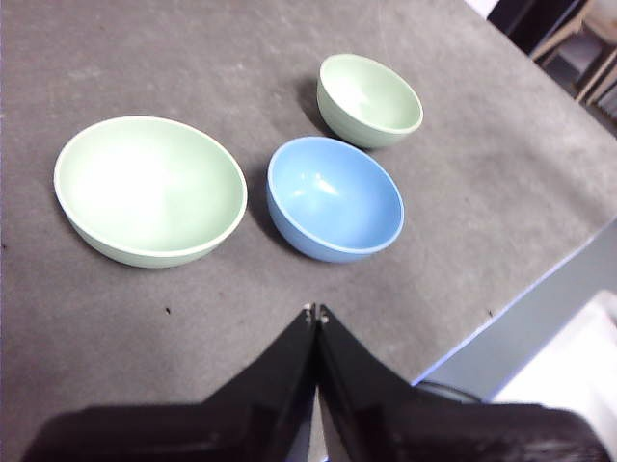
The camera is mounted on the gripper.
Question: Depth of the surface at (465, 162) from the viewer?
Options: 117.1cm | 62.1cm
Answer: 62.1cm

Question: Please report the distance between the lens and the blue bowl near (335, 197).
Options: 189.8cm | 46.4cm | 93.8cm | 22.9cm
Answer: 46.4cm

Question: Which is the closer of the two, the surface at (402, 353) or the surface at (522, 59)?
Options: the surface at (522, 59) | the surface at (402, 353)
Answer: the surface at (402, 353)

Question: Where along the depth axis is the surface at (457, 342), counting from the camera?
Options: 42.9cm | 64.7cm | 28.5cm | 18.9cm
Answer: 42.9cm

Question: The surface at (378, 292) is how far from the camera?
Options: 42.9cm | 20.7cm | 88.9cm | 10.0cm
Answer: 42.9cm

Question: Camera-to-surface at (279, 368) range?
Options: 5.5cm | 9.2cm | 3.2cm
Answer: 9.2cm

